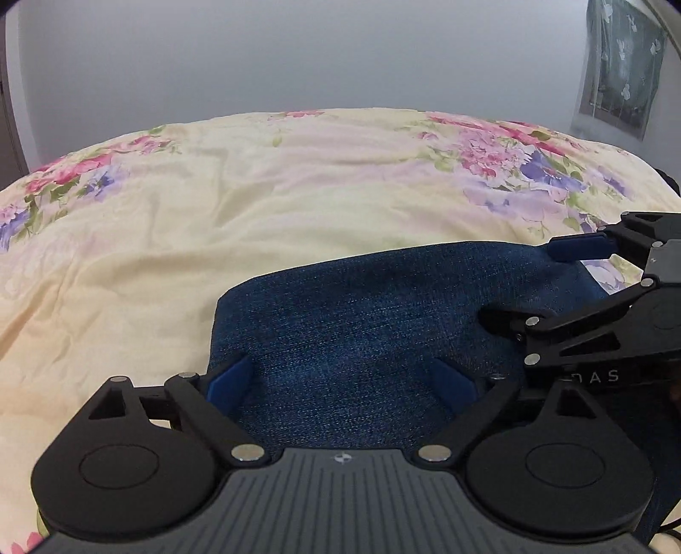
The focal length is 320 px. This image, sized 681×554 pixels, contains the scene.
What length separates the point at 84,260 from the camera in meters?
0.214

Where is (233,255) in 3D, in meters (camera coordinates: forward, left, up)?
(0.218, 0.077, 0.020)

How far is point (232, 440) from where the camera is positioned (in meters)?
0.065

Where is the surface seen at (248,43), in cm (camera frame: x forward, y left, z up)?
(120.2, 46.2, 119.4)

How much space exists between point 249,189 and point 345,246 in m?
0.137

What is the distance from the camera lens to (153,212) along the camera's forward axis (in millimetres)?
268

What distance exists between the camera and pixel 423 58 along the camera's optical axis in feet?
4.191

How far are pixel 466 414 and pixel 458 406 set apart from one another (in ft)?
0.113

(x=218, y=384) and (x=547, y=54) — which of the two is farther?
(x=547, y=54)

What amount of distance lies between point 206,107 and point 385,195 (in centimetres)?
162.0

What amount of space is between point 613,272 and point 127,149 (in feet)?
2.405

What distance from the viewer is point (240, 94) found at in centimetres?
139.2

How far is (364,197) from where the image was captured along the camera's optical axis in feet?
0.964

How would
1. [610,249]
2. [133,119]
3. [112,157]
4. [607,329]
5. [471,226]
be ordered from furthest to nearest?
1. [133,119]
2. [112,157]
3. [471,226]
4. [610,249]
5. [607,329]

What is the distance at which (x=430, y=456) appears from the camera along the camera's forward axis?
59 millimetres

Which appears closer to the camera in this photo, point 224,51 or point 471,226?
point 471,226

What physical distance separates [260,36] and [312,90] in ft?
1.356

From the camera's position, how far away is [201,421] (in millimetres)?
71

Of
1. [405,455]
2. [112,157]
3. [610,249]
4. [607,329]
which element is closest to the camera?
[405,455]

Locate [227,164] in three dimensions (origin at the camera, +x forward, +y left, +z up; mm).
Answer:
(344, 136, 142)

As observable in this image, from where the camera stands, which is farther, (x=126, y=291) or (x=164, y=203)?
(x=164, y=203)

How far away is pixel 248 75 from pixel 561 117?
186.0cm

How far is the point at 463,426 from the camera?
6.9 cm
